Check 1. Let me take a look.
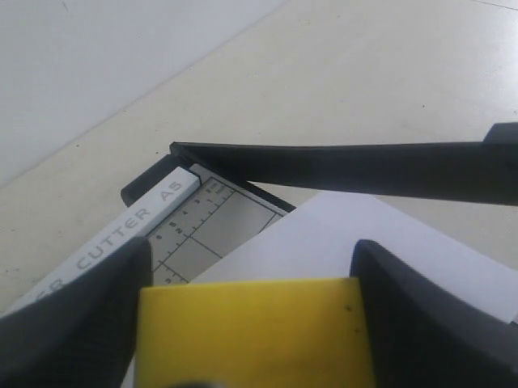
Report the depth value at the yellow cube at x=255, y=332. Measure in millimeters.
94 mm
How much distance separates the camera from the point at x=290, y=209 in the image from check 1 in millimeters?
227 mm
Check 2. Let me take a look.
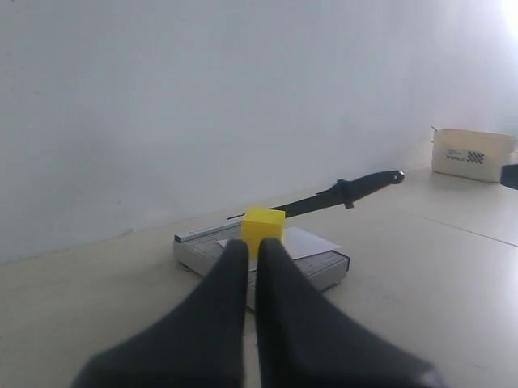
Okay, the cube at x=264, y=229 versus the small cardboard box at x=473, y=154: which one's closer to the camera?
the cube
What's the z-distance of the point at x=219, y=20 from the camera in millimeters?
774 mm
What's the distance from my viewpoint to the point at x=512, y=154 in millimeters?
1230 mm
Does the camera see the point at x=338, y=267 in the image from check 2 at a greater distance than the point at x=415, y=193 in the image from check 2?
nope
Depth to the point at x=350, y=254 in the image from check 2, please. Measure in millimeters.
720 mm
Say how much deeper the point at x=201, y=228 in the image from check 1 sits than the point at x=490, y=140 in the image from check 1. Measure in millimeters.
94 mm
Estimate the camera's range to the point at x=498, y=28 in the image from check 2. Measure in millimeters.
1612 mm
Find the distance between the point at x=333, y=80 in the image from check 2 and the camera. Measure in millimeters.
1030 mm
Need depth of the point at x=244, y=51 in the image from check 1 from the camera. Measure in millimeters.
429 mm
